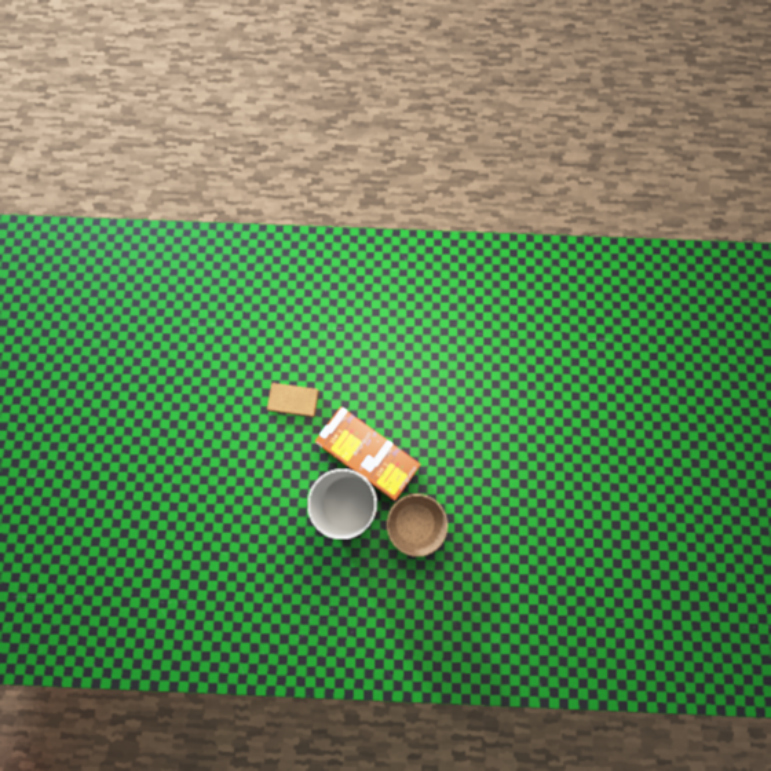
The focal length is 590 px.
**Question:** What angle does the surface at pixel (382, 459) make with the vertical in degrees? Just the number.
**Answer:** 90

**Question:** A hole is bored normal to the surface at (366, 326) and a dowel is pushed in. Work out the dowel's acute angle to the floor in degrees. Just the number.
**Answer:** 90

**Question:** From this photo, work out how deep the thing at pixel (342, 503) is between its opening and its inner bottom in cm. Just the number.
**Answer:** 16

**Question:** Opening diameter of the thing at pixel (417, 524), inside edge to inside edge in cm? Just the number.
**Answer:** 9

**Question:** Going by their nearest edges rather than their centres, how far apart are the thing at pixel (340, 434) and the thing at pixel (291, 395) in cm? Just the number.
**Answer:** 4

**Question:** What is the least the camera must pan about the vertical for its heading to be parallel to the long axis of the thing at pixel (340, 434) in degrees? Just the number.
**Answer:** 54

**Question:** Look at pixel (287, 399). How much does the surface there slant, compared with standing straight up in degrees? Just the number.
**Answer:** 90

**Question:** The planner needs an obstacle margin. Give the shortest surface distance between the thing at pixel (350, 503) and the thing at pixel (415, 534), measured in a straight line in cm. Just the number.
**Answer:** 2

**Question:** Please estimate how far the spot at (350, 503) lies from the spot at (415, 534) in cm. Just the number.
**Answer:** 12

